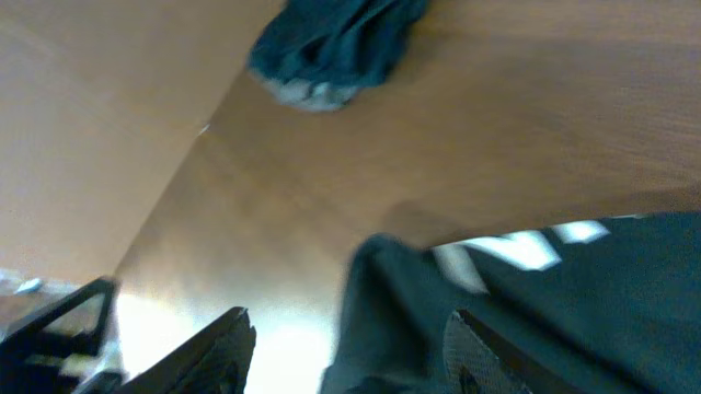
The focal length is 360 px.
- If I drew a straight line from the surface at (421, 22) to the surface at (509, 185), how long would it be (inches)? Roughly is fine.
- 10 inches
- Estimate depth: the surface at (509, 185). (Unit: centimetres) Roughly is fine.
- 28 centimetres
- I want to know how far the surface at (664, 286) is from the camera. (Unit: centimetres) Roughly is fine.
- 18 centimetres
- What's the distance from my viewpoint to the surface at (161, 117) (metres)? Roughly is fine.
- 0.71 metres
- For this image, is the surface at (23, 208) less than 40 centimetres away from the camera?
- No
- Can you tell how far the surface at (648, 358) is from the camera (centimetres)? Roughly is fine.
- 18 centimetres
